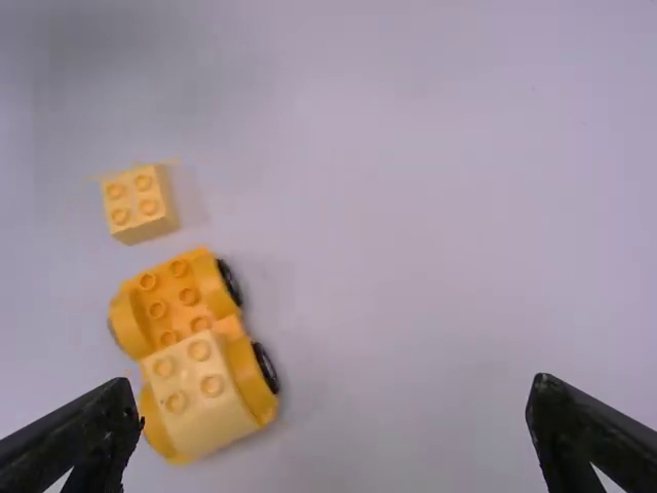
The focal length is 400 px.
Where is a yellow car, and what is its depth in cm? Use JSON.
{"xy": [210, 387], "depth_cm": 16.8}
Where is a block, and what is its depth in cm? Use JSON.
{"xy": [140, 211], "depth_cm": 21.9}
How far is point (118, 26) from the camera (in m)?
0.29
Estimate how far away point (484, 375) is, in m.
0.20
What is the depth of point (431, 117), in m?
0.26
